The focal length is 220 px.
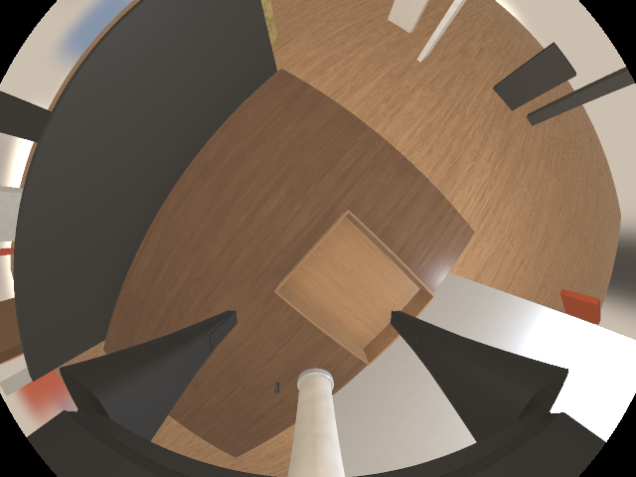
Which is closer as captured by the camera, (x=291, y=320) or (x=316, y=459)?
(x=316, y=459)

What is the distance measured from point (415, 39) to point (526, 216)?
63.34 inches

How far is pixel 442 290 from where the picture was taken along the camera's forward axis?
0.919 m

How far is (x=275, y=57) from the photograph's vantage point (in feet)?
3.516

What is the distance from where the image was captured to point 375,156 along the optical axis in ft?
1.471

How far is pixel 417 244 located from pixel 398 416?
2.096 ft

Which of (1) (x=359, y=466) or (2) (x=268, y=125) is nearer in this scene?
(2) (x=268, y=125)

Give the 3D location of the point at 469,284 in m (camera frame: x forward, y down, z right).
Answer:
(0.775, 0.198, 0.650)

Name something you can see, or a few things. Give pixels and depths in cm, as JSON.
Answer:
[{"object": "bin", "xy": [354, 288], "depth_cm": 45.8}]

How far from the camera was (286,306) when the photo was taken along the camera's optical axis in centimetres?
46.1

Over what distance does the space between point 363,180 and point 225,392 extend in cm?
65.7

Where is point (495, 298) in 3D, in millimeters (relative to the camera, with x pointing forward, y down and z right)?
(595, 218, 644)

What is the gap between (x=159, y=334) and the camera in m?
0.460

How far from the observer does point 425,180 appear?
453 millimetres

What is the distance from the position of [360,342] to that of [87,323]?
0.819 meters

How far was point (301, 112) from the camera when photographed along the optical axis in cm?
44.1

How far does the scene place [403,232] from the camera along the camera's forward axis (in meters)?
0.457

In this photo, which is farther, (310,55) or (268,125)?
(310,55)
